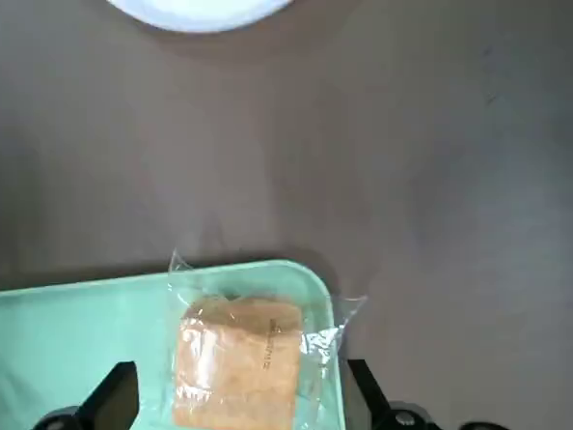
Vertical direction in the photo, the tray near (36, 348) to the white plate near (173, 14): up.
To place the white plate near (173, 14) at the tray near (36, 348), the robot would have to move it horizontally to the left in the image.
